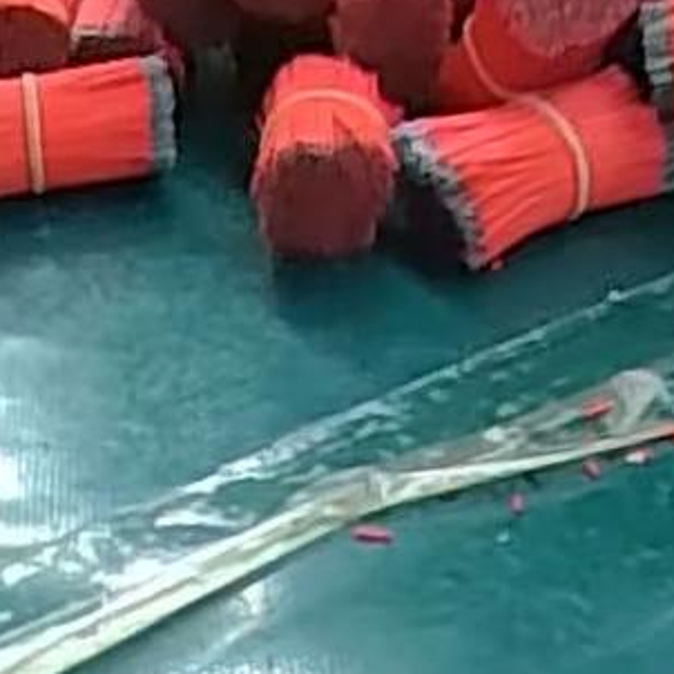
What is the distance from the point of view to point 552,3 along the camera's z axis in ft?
1.42

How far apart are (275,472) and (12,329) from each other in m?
0.10

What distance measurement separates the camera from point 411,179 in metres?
0.43

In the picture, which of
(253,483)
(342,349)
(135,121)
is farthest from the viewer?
(135,121)

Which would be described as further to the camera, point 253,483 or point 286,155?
point 286,155

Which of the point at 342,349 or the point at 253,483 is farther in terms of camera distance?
the point at 342,349

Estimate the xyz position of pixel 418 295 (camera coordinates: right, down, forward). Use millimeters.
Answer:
(21, -10, 425)

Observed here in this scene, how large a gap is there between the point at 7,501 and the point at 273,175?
11.2 cm

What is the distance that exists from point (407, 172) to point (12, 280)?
10.7cm

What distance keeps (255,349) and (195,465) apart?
0.05 metres

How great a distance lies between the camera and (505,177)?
422 millimetres

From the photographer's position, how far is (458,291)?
1.392 ft

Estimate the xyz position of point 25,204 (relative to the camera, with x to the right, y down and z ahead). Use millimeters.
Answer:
(-87, -37, 467)

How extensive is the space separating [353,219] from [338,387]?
61 mm

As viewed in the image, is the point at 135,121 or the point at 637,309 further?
the point at 135,121

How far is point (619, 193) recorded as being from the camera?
44.1cm

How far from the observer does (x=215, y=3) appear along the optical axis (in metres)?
0.49

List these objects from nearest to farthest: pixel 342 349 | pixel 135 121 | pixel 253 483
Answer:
1. pixel 253 483
2. pixel 342 349
3. pixel 135 121

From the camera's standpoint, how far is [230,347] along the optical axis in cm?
40.3

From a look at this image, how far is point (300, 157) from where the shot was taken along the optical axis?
1.380 feet

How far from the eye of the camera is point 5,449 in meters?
0.38

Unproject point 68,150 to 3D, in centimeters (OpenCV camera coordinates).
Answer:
(-7.5, -5.2, 46.8)

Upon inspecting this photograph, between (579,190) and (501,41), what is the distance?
0.147 ft
